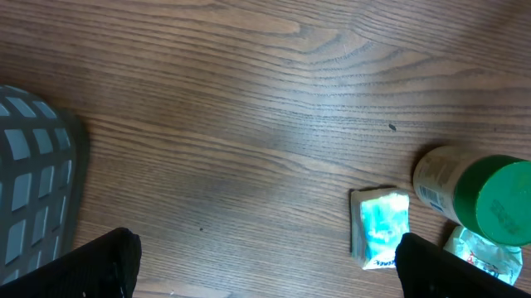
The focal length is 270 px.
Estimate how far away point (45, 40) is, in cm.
24.7
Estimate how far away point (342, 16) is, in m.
0.251
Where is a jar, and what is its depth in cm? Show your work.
Position in the image: (470, 181)
Edges: (468, 227), (483, 152)
Apparent span = sqrt((483 - 468)^2 + (227 - 152)^2) = 76 px
True span ≈ 6.1 cm
Distance from the camera = focal length * true span / apparent span = 270 * 6.1 / 76 = 21.7 cm
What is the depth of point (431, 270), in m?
0.078
